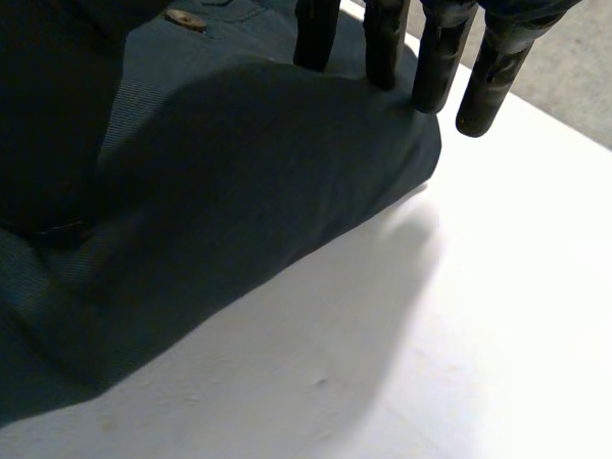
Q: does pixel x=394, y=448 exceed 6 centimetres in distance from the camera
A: Yes.
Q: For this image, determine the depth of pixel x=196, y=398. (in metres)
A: Approx. 0.106 metres.
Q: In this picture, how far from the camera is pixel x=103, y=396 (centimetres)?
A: Approx. 10.0 centimetres.
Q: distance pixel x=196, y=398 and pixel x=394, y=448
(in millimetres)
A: Approx. 58 millimetres.
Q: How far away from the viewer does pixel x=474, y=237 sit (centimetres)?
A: Approx. 21.5 centimetres.
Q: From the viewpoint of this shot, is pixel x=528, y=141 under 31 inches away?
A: Yes.
